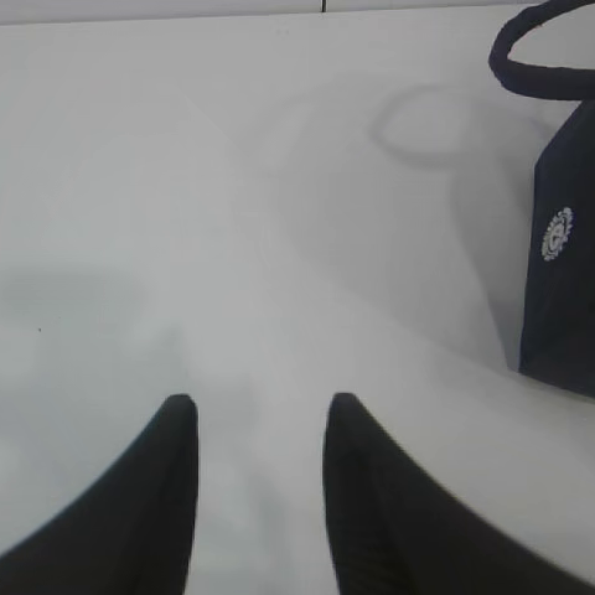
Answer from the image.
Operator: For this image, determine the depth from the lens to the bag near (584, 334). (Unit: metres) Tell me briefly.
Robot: 0.294m, roughly.
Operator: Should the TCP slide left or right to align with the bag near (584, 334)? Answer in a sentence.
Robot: I'm going with right.
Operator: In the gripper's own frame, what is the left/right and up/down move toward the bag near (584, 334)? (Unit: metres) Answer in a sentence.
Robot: Move 0.157m to the right and 0.058m down.
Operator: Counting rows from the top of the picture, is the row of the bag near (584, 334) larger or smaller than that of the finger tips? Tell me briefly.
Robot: The row number is smaller for the bag near (584, 334).
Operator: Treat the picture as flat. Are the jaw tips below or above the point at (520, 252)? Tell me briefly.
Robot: The jaw tips appear below the point at (520, 252) in the picture.
